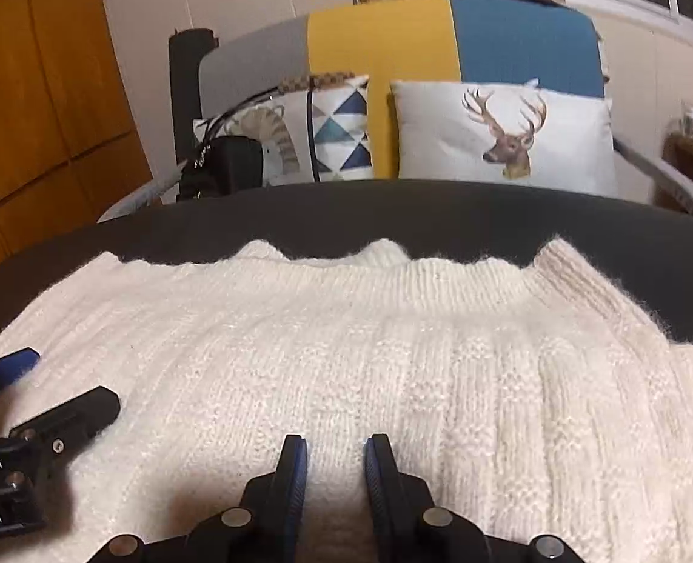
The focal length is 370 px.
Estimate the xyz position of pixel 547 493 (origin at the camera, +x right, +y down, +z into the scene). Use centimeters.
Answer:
(5.5, 5.4, 7.8)

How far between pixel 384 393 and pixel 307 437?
0.030m

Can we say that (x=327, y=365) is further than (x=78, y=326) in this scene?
No

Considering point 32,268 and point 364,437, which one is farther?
point 32,268

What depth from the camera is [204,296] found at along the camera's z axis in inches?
8.23

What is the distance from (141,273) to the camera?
26.9cm

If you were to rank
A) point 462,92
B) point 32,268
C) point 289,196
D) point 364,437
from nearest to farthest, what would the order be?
point 364,437
point 289,196
point 32,268
point 462,92

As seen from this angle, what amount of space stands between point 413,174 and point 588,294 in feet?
2.261

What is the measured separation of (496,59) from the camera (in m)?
0.745

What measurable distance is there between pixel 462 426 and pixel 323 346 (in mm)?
64

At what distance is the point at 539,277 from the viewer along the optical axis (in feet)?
0.611

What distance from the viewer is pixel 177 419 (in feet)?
0.408

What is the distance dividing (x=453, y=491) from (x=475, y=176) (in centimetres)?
74.6

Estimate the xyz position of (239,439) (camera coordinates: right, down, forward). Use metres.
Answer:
(-0.037, 0.053, 0.116)

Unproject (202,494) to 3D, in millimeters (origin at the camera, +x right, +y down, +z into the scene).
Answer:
(-47, 67, 100)

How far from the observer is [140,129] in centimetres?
137.2

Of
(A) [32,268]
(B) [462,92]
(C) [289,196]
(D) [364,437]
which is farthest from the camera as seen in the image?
(B) [462,92]

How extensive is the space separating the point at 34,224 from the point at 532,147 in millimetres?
1436

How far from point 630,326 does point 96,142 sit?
63.80 inches

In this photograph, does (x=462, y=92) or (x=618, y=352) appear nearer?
(x=618, y=352)

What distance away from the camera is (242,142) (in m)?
0.792

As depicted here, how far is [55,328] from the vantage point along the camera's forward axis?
20.7 cm

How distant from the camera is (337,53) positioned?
850 mm
